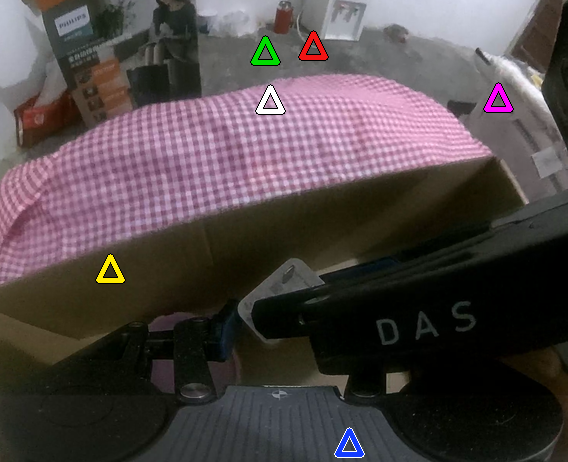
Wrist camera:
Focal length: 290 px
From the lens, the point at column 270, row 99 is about 10.2 inches away.
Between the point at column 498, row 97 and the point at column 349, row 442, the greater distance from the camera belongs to the point at column 498, row 97.
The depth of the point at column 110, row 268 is 4.1 inches.
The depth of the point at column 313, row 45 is 46.1 inches.
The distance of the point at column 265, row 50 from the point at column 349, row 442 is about 53.0 inches.
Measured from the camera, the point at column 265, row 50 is 43.1 inches away.
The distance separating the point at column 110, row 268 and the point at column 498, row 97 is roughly 26.5 inches.
